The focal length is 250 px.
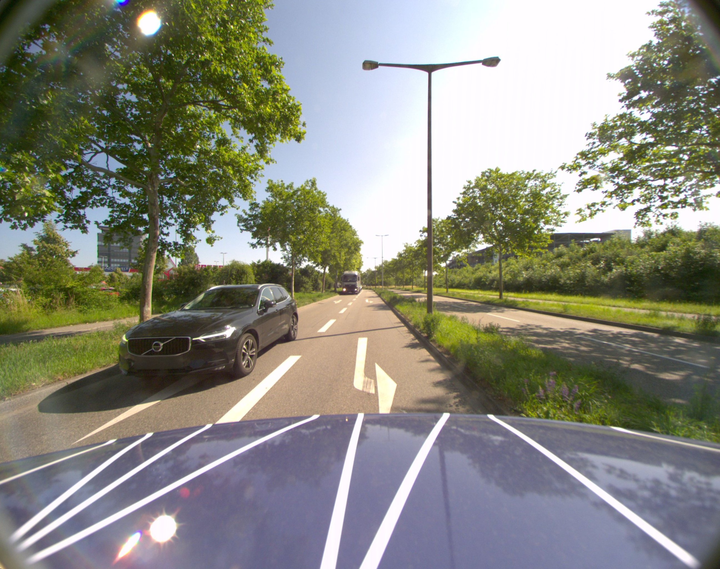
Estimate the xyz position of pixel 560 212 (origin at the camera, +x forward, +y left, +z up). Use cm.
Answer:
(1891, -1492, 555)

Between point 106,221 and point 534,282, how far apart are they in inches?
1581

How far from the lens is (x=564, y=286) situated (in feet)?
95.7

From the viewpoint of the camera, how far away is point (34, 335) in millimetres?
9390

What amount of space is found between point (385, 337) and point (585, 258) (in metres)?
34.6

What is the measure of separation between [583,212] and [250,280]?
83.6ft

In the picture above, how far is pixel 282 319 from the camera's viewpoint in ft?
21.3

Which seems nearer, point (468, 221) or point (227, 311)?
point (227, 311)

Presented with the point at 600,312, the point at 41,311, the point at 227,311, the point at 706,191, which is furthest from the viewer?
the point at 600,312

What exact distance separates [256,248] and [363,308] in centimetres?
1013

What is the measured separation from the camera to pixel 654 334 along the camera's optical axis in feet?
27.3

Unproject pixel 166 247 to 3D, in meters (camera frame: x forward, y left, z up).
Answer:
(9.78, 7.55, 1.55)

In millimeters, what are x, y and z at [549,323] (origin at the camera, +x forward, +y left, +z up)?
(11073, -8243, -1585)

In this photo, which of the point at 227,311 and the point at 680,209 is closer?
the point at 227,311

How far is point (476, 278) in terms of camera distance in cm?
5253

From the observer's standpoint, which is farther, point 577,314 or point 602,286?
point 602,286

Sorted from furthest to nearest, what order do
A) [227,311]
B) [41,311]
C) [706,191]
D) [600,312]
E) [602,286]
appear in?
[602,286]
[600,312]
[41,311]
[706,191]
[227,311]

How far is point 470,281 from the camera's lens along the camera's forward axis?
56607 mm

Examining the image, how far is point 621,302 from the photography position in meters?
18.4

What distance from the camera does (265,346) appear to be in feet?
17.3

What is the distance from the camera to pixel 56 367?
4433 mm

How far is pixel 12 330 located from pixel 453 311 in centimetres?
1957

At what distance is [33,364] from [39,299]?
10.8m
